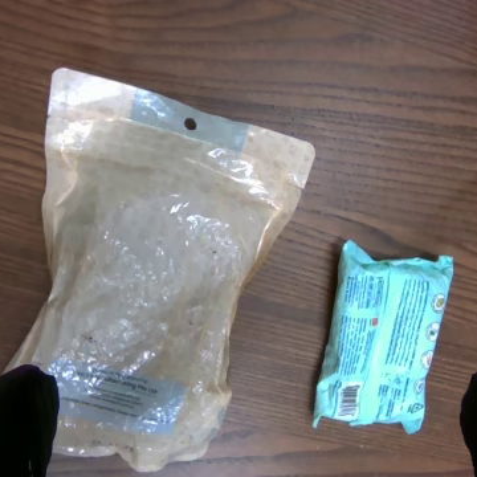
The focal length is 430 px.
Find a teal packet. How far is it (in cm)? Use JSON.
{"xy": [392, 290], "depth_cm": 27.5}
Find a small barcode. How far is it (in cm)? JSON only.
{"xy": [349, 402], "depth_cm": 28.8}
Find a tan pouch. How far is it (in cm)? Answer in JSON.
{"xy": [178, 180], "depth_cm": 25.0}
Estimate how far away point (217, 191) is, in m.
0.257
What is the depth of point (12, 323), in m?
0.272
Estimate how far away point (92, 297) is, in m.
0.240
